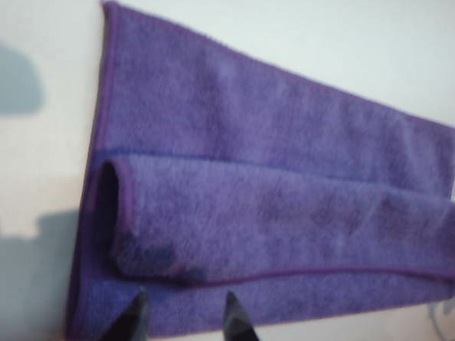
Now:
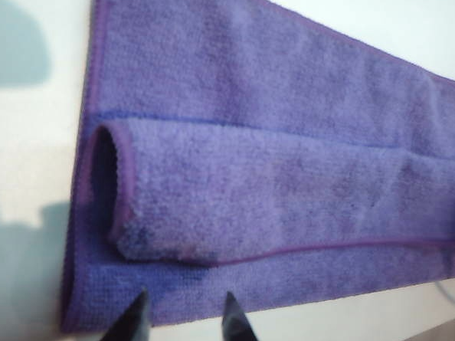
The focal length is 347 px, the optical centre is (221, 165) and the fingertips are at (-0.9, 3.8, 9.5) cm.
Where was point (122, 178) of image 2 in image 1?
[122, 203]
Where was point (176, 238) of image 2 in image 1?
[168, 256]
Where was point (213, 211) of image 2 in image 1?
[201, 233]
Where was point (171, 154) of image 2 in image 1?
[165, 184]
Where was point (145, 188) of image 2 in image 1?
[142, 212]
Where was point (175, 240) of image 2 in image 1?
[167, 258]
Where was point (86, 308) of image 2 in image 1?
[89, 318]
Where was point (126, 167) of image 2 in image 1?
[126, 194]
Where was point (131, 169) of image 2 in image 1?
[130, 196]
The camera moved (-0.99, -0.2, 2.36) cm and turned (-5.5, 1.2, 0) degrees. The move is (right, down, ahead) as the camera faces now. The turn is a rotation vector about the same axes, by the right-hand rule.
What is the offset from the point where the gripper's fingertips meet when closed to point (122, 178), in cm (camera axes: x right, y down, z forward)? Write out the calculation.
Same point in image 1: (122, 203)
Lens distortion: small
Without the rotation = (122, 203) rotated by (5.5, -1.2, 0) degrees = (115, 170)
Parallax in y = 170 - 178 = -8 px, too small to triangulate
Depth ≈ 11.1 cm
Right of the camera = (x - centre x) * depth / focal length = (122 - 221) * 11.1 / 347 = -3.2 cm
Down from the camera = (y - centre y) * depth / focal length = (178 - 165) * 11.1 / 347 = 0.4 cm
Offset = (right, down, depth) - fingertips = (-3.2, 0.4, 11.1) - (-0.9, 3.8, 9.5) = (-2.3, -3.4, 1.6) cm
If I closed now, would that point be between the fingertips? no
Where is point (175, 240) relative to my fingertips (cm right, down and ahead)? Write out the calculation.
Same point in image 1: (167, 258)
Lens distortion: small
Without the rotation = (167, 258) rotated by (5.5, -1.2, 0) degrees = (161, 223)
Parallax in y = 223 - 240 = -17 px
Pixels from centre = 223 - 165 = 58 px
Depth = (focal length * move down - pixels from centre * move ahead) / parallax = (347 * (-0.2) - 58 * 2.36) / (-17) = (-69.4 - 136.88) / (-17) = -206.28 / (-17) = 12.1 cm
Right of the camera = (x - centre x) * depth / focal length = (175 - 221) * 12.1 / 347 = -1.6 cm
Down from the camera = (y - centre y) * depth / focal length = (240 - 165) * 12.1 / 347 = 2.6 cm
Offset = (right, down, depth) - fingertips = (-1.6, 2.6, 12.1) - (-0.9, 3.8, 9.5) = (-0.7, -1.2, 2.6) cm
If I closed now, would that point be between the fingertips? no
